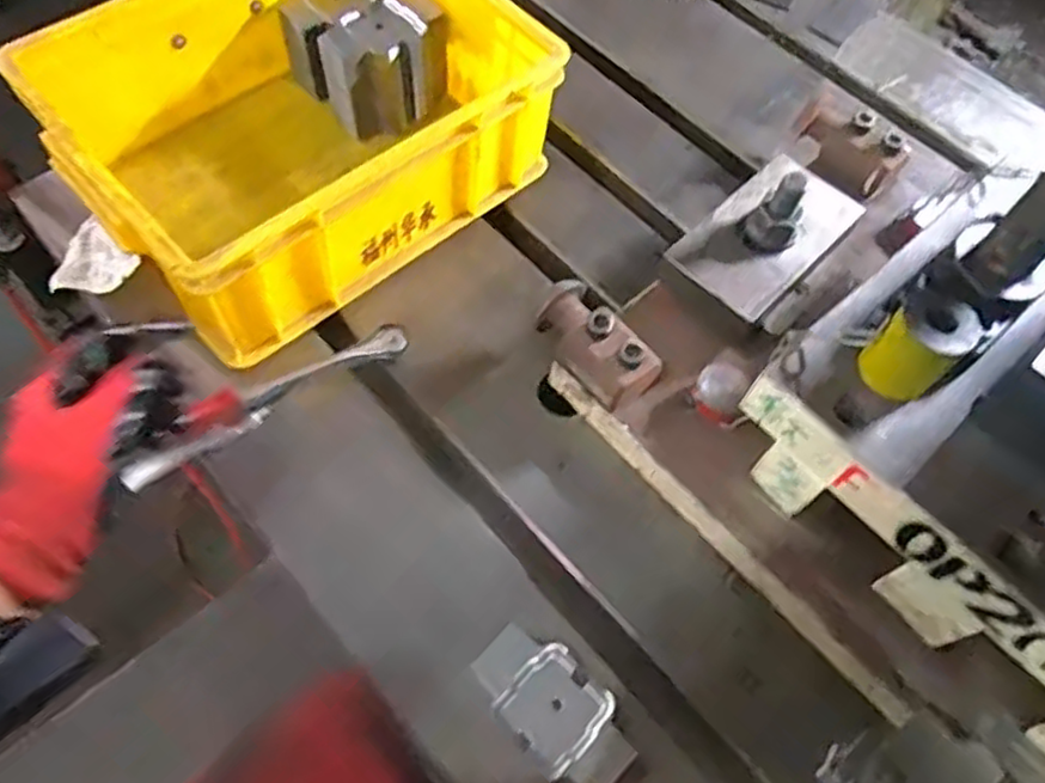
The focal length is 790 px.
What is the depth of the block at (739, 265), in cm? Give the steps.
Edge pixels: (707, 295), (823, 179)
Actual size parallel to the image plane ≈ 11.9 cm
Size in pixels = √((823 − 707)² + (295 − 179)²) = 164 px
Distance = focal length × actual size / size in pixels = 790 × 11.9 / 164 = 57.3 cm
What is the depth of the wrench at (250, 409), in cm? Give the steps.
Edge pixels: (118, 482), (404, 333)
Actual size parallel to the image plane ≈ 23.3 cm
Size in pixels = √((404 − 118)² + (482 − 333)²) = 322 px
Distance = focal length × actual size / size in pixels = 790 × 23.3 / 322 = 57.2 cm
